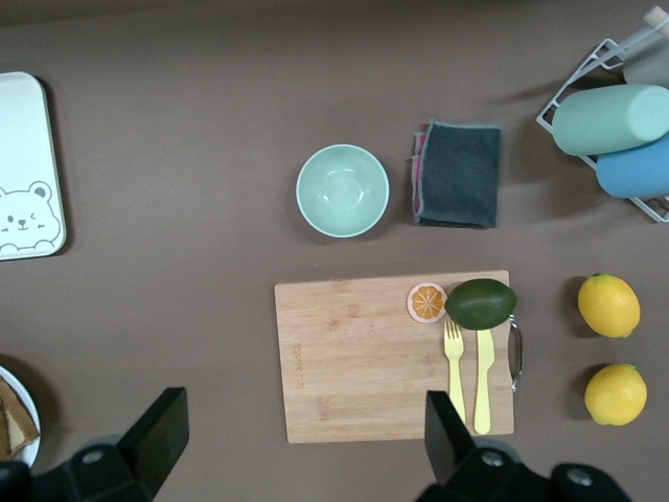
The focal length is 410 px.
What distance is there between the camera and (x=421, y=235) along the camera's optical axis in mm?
573

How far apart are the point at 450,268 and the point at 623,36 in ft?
1.268

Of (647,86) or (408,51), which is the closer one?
(647,86)

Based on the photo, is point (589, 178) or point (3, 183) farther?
point (3, 183)

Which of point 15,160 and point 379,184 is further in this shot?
point 15,160

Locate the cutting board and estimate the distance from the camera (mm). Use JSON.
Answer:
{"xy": [392, 355], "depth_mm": 576}

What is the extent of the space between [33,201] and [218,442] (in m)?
0.458

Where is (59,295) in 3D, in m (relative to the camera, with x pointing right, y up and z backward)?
(-0.425, -0.065, -0.613)

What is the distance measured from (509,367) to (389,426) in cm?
19.1

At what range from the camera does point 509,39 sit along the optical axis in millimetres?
547

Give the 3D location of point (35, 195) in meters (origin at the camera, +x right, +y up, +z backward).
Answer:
(-0.451, 0.086, -0.597)

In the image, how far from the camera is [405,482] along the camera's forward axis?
1.976ft

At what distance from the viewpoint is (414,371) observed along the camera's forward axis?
1.891ft

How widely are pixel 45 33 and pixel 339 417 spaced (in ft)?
2.306

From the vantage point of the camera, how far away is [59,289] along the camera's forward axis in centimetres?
61.2

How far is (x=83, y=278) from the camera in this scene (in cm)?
60.8

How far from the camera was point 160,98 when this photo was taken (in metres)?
0.581

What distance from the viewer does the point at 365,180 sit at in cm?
54.8
